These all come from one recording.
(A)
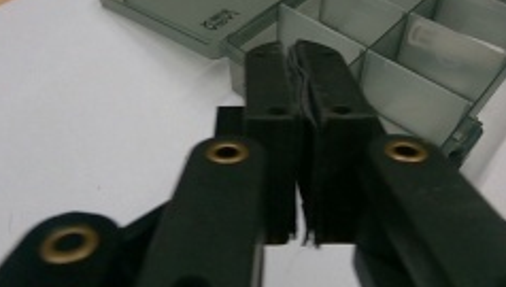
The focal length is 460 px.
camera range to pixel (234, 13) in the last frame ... 32.6 cm
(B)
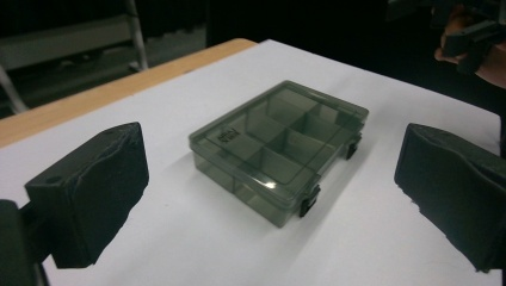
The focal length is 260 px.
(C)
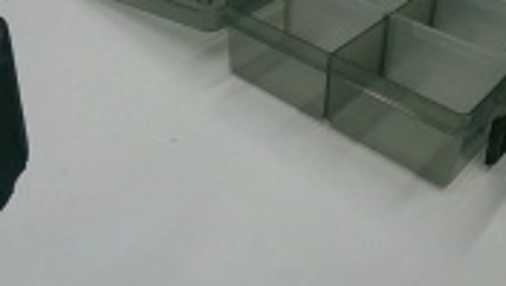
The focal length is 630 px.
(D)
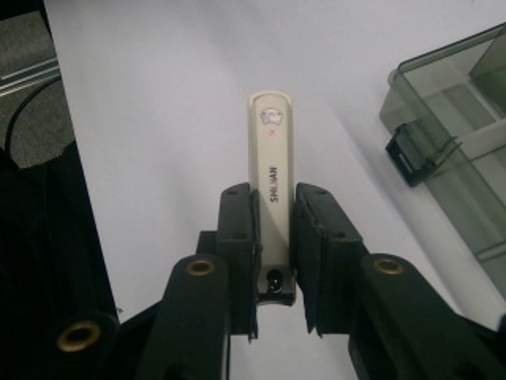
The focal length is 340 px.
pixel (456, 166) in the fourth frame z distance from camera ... 15.8 cm
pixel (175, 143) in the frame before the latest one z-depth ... 28.8 cm
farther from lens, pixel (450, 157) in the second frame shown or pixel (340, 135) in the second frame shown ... Pixel (340, 135) in the second frame shown
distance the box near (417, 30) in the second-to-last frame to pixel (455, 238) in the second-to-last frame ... 9.7 cm
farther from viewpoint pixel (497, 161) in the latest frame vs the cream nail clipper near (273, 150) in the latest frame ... Pixel (497, 161) in the latest frame
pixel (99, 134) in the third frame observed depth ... 29.3 cm
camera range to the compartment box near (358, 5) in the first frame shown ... 30.1 cm
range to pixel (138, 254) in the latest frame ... 18.8 cm
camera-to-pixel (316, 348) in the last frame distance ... 16.5 cm
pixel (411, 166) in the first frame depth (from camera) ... 7.3 cm
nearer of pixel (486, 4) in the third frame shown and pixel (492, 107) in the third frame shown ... Pixel (492, 107) in the third frame shown
